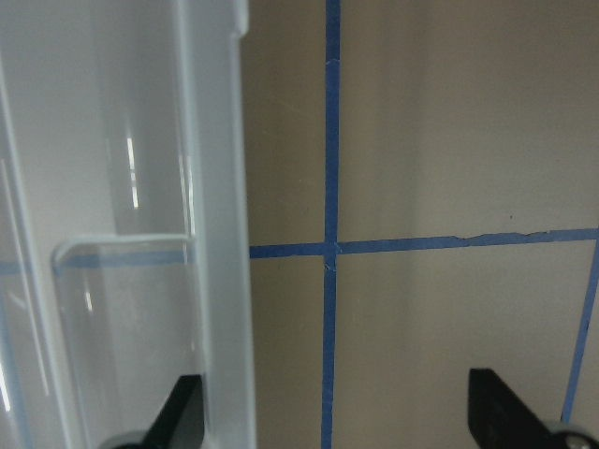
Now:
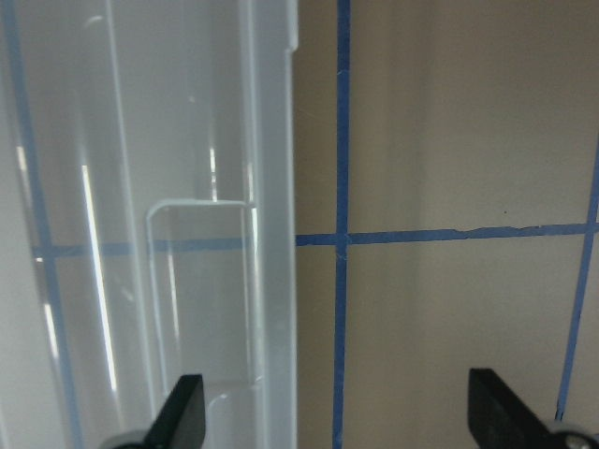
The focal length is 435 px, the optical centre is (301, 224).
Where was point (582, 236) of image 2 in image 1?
[593, 242]
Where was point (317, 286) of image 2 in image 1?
[304, 300]
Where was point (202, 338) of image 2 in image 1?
[177, 358]
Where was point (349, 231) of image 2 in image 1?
[339, 240]
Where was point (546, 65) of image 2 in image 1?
[559, 54]
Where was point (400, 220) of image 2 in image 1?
[395, 227]
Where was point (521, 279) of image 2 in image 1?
[527, 288]
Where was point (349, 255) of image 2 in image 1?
[339, 266]
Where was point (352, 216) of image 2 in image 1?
[342, 223]
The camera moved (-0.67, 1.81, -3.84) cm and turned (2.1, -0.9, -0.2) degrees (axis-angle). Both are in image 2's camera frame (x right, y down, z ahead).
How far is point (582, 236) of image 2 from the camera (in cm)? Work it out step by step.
In image 1: (593, 242)
Lens distortion: small
With the camera's turn undone = (593, 242) rotated by (-2.1, 0.9, 0.2) degrees = (604, 259)
Parallax in y = 259 − 236 = 23 px
Pixels from centre = 259 − 224 = 35 px
Depth = (focal length × move down − pixels from centre × move ahead) / parallax = (435 × 1.81 − 35 × (-3.84)) / 23 = (787.35 − (-134.4)) / 23 = 921.75 / 23 = 40.1 cm
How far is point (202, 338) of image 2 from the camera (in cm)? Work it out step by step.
In image 1: (177, 358)
Lens distortion: small
With the camera's turn undone = (177, 358) rotated by (-2.1, 0.9, 0.2) degrees = (182, 375)
Parallax in y = 375 − 338 = 37 px
Pixels from centre = 375 − 224 = 151 px
Depth = (focal length × move down − pixels from centre × move ahead) / parallax = (435 × 1.81 − 151 × (-3.84)) / 37 = (787.35 − (-579.84)) / 37 = 1367.19 / 37 = 37.0 cm
